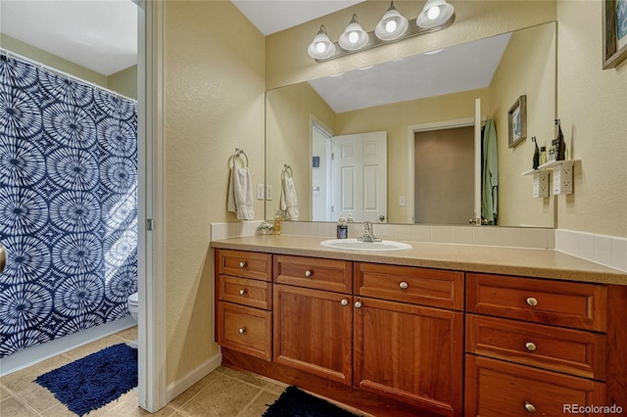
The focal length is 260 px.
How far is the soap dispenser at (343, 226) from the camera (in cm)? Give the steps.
Edge pixels: (342, 214), (342, 239)
Physical size ≈ 16.6 cm
Apparent size = 239 - 214 = 25 px
Depth = focal length · physical size / apparent size = 260 · 16.6 / 25 = 172.6 cm
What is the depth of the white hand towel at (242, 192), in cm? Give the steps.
Edge pixels: (240, 166), (240, 220)
Physical size ≈ 36.3 cm
Apparent size = 220 - 166 = 54 px
Depth = focal length · physical size / apparent size = 260 · 36.3 / 54 = 174.8 cm
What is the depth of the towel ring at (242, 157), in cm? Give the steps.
Edge pixels: (236, 147), (248, 167)
Physical size ≈ 16.7 cm
Apparent size = √((248 - 236)² + (167 - 147)²) = 23 px
Depth = focal length · physical size / apparent size = 260 · 16.7 / 23 = 188.8 cm
